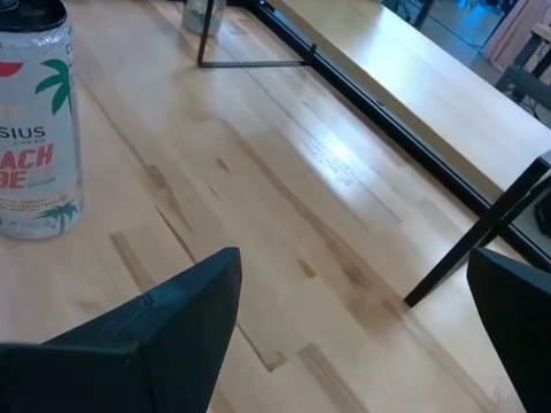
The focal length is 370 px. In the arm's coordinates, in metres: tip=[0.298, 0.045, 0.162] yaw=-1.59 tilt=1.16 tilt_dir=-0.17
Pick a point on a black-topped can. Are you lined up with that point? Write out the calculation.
Black-topped can: at (22, 125)
Spot straight below the gripper: below the image
Offset right in the image ~ -0.158 m
Offset up in the image ~ 0.104 m
Image right, in the arm's axes = (cos(yaw), sin(yaw)) = (cos(-1.59), sin(-1.59)) = (-0.019, -1.000)
Image up, in the arm's axes = (-sin(yaw), cos(yaw)) = (1.000, -0.019)
Move = offset right * image right + offset up * image up = -0.158 * (-0.019, -1.000) + 0.104 * (1.000, -0.019) = (0.107, 0.156) m
Target = tip + move = (0.298, 0.045) + (0.107, 0.156) = (0.405, 0.201) m
Length of the move = sqrt(0.107**2 + 0.156**2) = 0.189 m
Lined up (within 0.02 m)? 0.189 >= 0.02, so no
